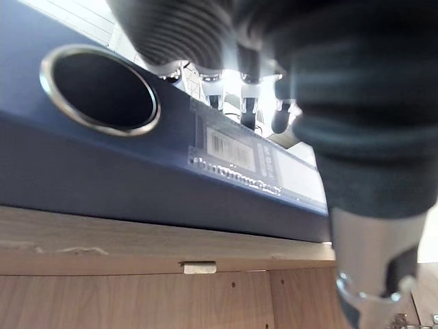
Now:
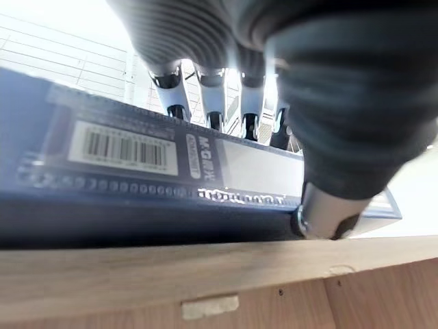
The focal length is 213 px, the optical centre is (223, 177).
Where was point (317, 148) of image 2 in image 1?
on the gripper
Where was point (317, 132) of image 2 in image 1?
on the gripper
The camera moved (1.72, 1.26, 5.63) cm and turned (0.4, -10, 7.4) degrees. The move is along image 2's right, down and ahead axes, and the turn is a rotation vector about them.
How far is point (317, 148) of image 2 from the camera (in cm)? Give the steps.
In image 1: it moves with the camera, so can't triangulate
Depth by eye: about 6.9 cm
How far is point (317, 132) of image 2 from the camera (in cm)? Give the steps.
In image 1: it moves with the camera, so can't triangulate
Depth by eye: about 6.6 cm
